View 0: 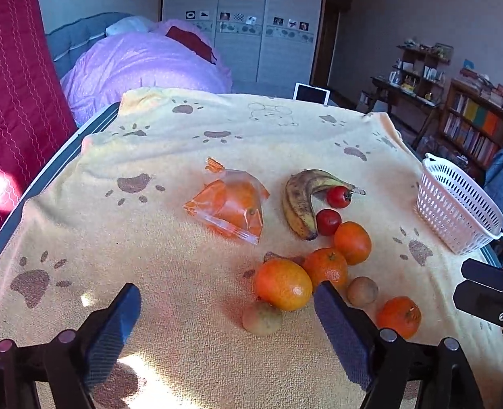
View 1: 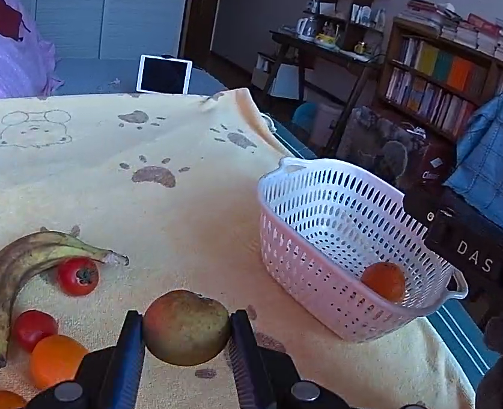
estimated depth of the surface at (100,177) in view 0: 275 millimetres
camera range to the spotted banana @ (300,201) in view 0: 254 millimetres
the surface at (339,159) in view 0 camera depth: 385 millimetres
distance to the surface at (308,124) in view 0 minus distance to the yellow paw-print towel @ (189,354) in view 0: 348 millimetres
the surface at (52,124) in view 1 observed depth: 426 millimetres
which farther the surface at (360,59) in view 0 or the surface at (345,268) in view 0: the surface at (360,59) in view 0
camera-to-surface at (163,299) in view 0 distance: 175 millimetres
